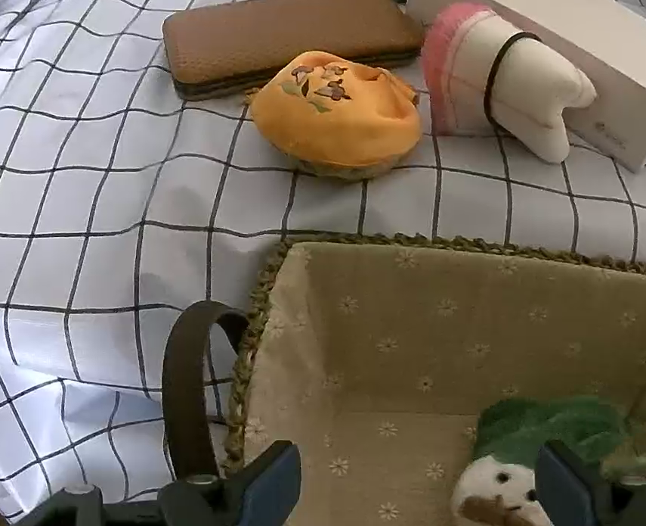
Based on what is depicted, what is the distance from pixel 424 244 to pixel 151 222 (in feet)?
0.406

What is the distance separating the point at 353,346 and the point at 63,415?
0.158 meters

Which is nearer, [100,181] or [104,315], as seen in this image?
[104,315]

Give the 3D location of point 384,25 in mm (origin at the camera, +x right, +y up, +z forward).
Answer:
(33, 147, 326)

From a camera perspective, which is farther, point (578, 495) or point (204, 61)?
point (204, 61)

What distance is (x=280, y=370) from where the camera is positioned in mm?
205

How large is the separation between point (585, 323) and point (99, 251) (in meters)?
0.235

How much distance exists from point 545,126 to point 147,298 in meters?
0.194

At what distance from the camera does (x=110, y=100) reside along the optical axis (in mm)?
301

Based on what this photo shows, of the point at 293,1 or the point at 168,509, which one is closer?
the point at 168,509

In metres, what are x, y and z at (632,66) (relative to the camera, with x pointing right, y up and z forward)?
(0.159, 0.110, 0.256)

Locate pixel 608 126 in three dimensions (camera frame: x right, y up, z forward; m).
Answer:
(0.153, 0.078, 0.275)

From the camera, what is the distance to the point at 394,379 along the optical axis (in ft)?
0.878

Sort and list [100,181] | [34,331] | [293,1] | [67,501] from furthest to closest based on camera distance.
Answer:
[293,1] > [100,181] > [34,331] > [67,501]

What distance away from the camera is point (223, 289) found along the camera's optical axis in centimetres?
24.3

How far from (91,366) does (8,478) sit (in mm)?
113

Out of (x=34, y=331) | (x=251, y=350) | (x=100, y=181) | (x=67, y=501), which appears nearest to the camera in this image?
(x=67, y=501)

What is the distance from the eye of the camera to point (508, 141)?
0.917 feet

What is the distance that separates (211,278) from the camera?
0.244m

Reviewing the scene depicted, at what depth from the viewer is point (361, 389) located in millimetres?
269

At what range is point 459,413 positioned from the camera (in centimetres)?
27.7

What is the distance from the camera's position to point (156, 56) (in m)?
0.321
